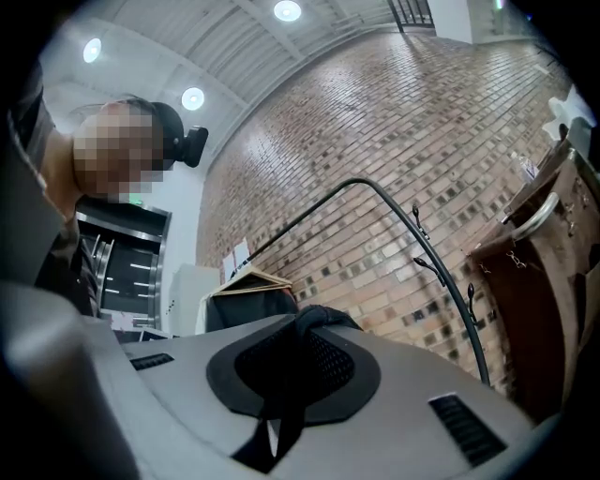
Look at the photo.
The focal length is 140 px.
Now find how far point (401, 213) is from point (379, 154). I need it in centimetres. 56.3
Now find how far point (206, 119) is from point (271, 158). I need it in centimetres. 373.1
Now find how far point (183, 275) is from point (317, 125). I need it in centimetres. 194.4
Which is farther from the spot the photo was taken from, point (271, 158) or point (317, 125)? point (271, 158)
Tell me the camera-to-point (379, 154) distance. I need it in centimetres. 72.3
